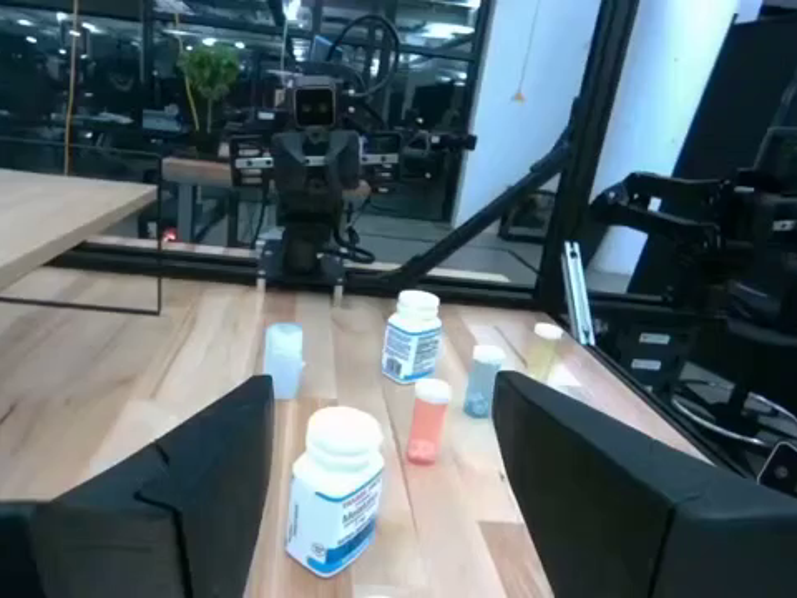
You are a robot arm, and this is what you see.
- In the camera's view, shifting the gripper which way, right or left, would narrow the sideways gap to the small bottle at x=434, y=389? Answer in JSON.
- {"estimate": "right"}
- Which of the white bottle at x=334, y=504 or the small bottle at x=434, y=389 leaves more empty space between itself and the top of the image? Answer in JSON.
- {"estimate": "the white bottle"}
